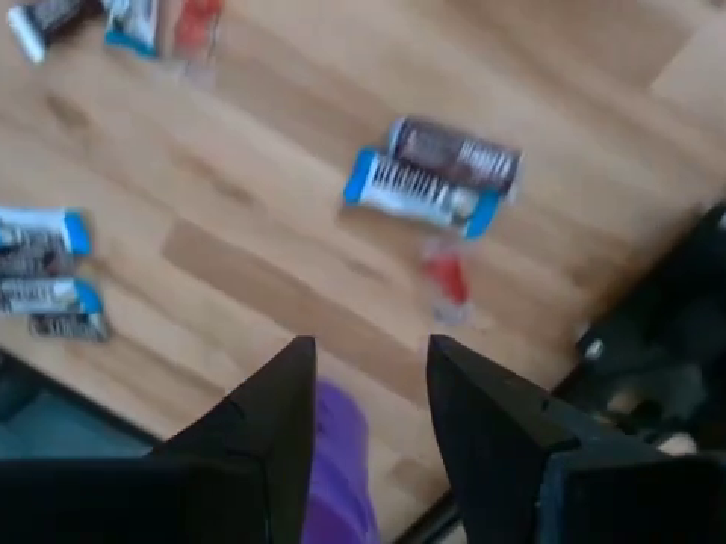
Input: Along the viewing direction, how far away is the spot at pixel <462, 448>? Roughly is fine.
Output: 9 centimetres.
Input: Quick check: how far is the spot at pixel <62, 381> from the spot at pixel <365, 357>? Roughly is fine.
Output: 29 centimetres.
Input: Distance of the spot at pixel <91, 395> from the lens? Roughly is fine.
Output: 45 centimetres.
